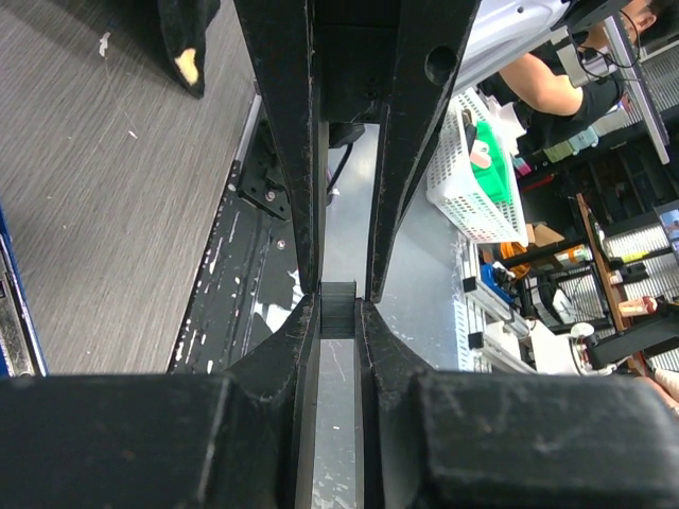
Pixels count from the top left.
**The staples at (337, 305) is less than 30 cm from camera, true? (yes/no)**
yes

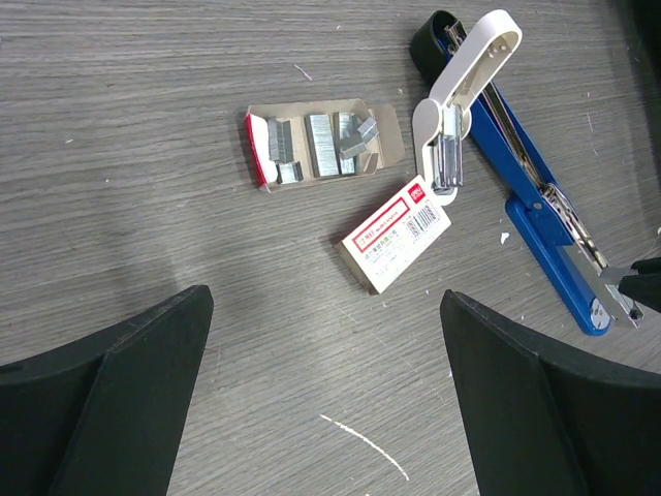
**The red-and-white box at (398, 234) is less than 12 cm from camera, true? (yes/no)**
no

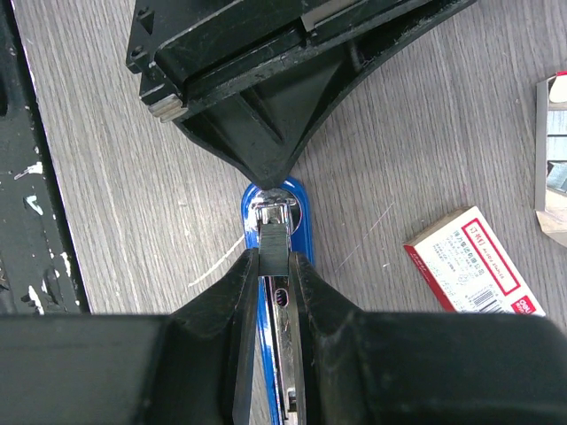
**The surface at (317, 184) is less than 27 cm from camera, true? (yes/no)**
yes

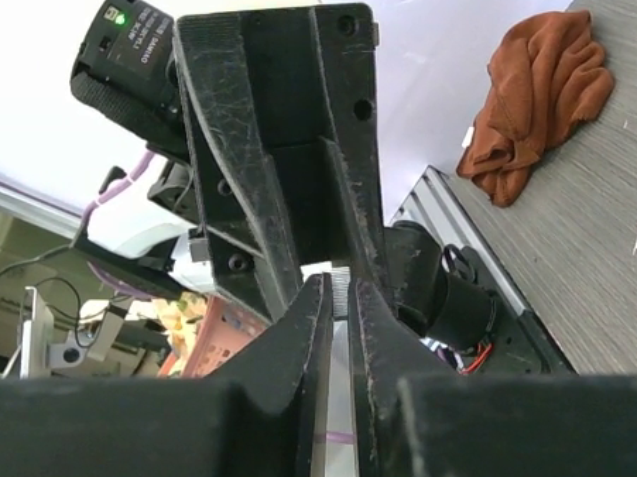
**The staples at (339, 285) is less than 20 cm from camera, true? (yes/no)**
yes

